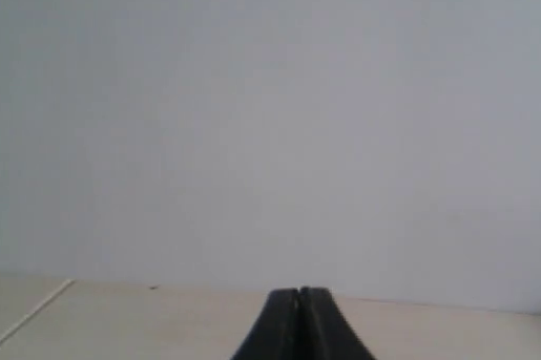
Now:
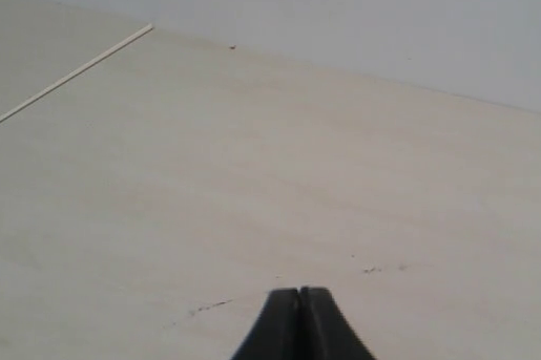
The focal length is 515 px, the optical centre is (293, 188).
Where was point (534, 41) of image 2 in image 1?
[417, 248]
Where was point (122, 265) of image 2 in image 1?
out of view
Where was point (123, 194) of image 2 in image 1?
out of view
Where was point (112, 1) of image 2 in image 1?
[31, 267]
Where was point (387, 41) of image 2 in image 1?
[294, 265]
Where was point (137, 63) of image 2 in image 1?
[56, 327]
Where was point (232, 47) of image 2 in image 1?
[153, 287]
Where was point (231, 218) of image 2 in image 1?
out of view
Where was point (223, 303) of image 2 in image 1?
out of view
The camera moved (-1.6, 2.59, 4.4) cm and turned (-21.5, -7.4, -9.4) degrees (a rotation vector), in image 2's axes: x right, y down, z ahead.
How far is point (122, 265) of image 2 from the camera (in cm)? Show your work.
Match in image 1: out of view, so can't triangulate
Depth ≈ 32.2 cm
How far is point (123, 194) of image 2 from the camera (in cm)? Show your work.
Match in image 1: out of view, so can't triangulate
Depth ≈ 37.8 cm
